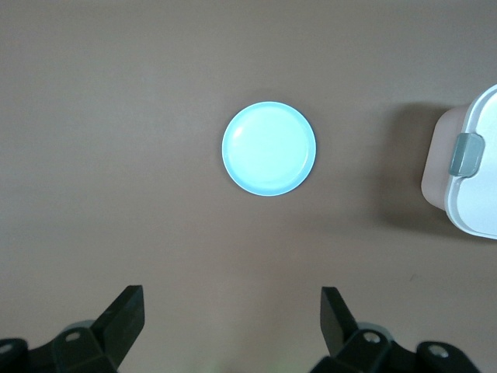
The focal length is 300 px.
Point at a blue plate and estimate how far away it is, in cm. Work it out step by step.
Location: (269, 148)
Opposite edges: (221, 149), (316, 149)
Apparent span = 316 - 221 = 95 px
Physical span ≈ 18.8 cm
Depth = focal length × physical span / apparent span = 300 × 18.8 / 95 = 59.4 cm
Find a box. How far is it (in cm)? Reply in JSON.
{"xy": [470, 179], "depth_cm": 45.3}
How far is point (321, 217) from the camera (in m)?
0.632
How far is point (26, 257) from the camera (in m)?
0.675
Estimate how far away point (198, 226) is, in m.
0.647
